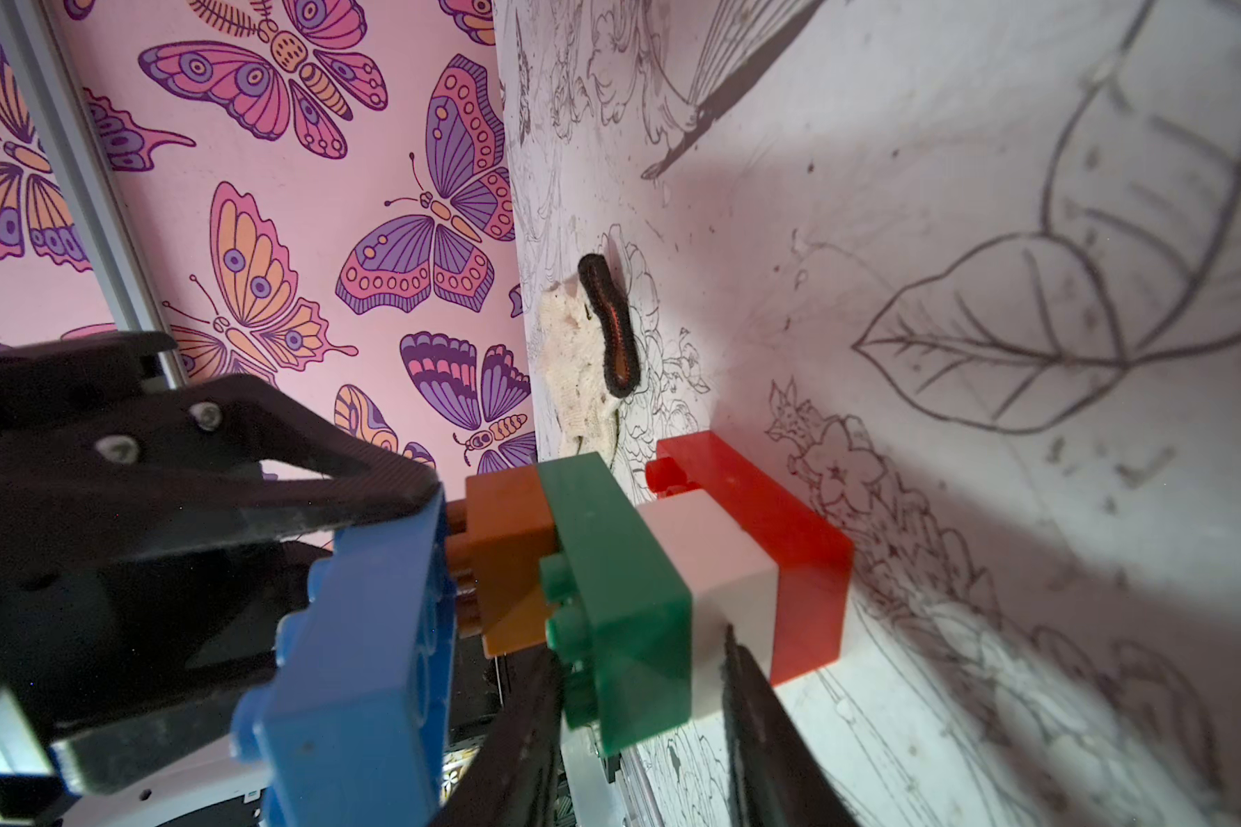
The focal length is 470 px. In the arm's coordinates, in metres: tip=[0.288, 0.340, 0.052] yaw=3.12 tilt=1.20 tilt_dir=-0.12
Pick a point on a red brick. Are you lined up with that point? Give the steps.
Red brick: pixel (793, 565)
Spot straight below the gripper: (644, 675)
Gap right in the image ≈ 0.006 m
Gap up in the image ≈ 0.021 m
Image right, in the arm's axes = (cos(yaw), sin(yaw)) = (cos(3.12), sin(3.12)) = (-1.000, 0.022)
Image up, in the arm's axes = (-sin(yaw), cos(yaw)) = (-0.022, -1.000)
Move = gap right × image right + gap up × image up = 0.006 × (-1.000, 0.022) + 0.021 × (-0.022, -1.000) = (-0.006, -0.021) m
Goal = tip + move = (0.288, 0.340) + (-0.006, -0.021) = (0.282, 0.319) m
Length of the move = √((-0.006)² + (-0.021)²) = 0.022 m
Lined up (within 0.02 m)? 0.022 ≥ 0.02, so no
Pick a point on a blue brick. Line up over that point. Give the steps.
Blue brick: pixel (353, 650)
Spot straight below the gripper: (644, 675)
Gap right in the image ≈ -0.007 m
Gap up in the image ≈ 0.018 m
Image right, in the arm's axes = (cos(yaw), sin(yaw)) = (cos(3.12), sin(3.12)) = (-1.000, 0.022)
Image up, in the arm's axes = (-sin(yaw), cos(yaw)) = (-0.022, -1.000)
Move = gap right × image right + gap up × image up = -0.007 × (-1.000, 0.022) + 0.018 × (-0.022, -1.000) = (0.007, -0.018) m
Goal = tip + move = (0.288, 0.340) + (0.007, -0.018) = (0.295, 0.322) m
Length of the move = √(0.007² + (-0.018)²) = 0.019 m
Lined up before the move (within 0.02 m)? 0.019 < 0.02, so yes
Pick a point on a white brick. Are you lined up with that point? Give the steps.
White brick: pixel (708, 572)
Spot straight below the gripper: (644, 675)
Gap right in the image ≈ 0.001 m
Gap up in the image ≈ 0.021 m
Image right, in the arm's axes = (cos(yaw), sin(yaw)) = (cos(3.12), sin(3.12)) = (-1.000, 0.022)
Image up, in the arm's axes = (-sin(yaw), cos(yaw)) = (-0.022, -1.000)
Move = gap right × image right + gap up × image up = 0.001 × (-1.000, 0.022) + 0.021 × (-0.022, -1.000) = (-0.001, -0.021) m
Goal = tip + move = (0.288, 0.340) + (-0.001, -0.021) = (0.287, 0.319) m
Length of the move = √((-0.001)² + (-0.021)²) = 0.021 m
Lined up (within 0.02 m)? 0.021 ≥ 0.02, so no
